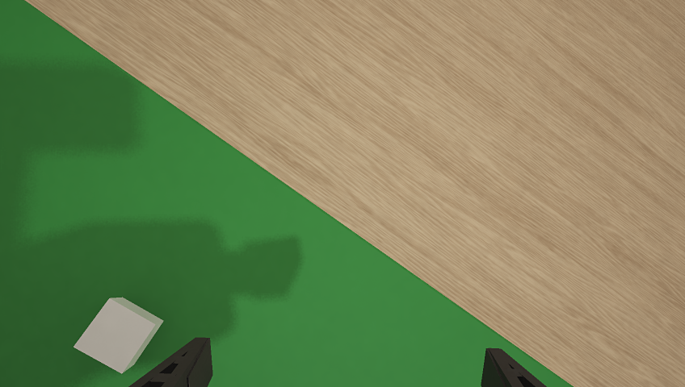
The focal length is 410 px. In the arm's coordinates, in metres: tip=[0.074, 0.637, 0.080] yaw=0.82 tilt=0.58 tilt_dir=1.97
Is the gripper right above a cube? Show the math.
Cube: pixel (119, 334)
Going straight down, the gripper lands at: (287, 324)
Error right in the picture ≈ -0.088 m
Error up in the picture ≈ -0.004 m
Picture right, in the arm's axes = (cos(yaw), sin(yaw)) = (cos(0.82), sin(0.82)) = (0.682, 0.731)
Picture up, in the arm's axes = (-sin(yaw), cos(yaw)) = (-0.731, 0.682)
Move = error right * picture right + error up * picture up = -0.088 * (0.682, 0.731) + (-0.004) * (-0.731, 0.682) = (-0.057, -0.067) m
Target = tip + move = (0.074, 0.637) + (-0.057, -0.067) = (0.017, 0.570) m
Distance to move = sqrt((-0.057)^2 + (-0.067)^2) = 0.088 m
Lined up (within 0.02 m)? 0.088 >= 0.02, so no
